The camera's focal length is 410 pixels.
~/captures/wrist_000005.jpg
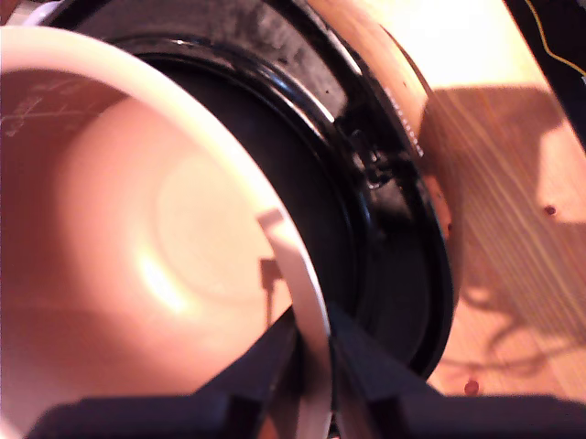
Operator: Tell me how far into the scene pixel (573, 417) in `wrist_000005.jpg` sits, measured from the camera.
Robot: By my estimate, pixel (573, 417) in `wrist_000005.jpg` is 5.2 centimetres from the camera.
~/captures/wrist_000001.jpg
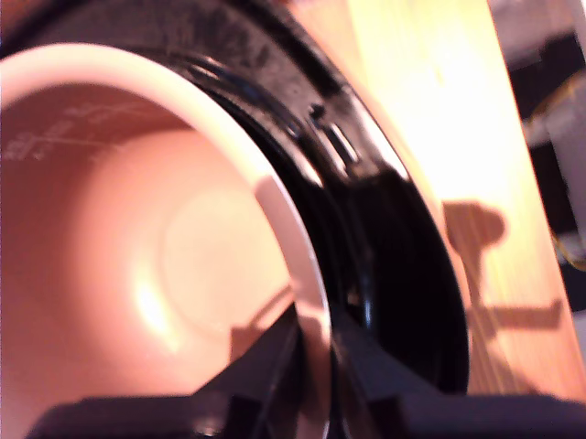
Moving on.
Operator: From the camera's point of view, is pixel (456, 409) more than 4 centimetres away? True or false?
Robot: True.
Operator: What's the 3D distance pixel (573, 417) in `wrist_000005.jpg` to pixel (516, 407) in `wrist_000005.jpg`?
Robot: distance from pixel (573, 417) in `wrist_000005.jpg` to pixel (516, 407) in `wrist_000005.jpg` is roughly 0.7 centimetres
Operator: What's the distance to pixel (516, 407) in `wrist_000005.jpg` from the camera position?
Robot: Pixel (516, 407) in `wrist_000005.jpg` sits 5.5 centimetres from the camera.
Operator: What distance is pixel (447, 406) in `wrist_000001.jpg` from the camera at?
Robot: Seen from the camera, pixel (447, 406) in `wrist_000001.jpg` lies at a depth of 5.5 centimetres.
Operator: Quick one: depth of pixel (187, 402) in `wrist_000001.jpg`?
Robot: Pixel (187, 402) in `wrist_000001.jpg` appears at a camera distance of 5.8 centimetres.
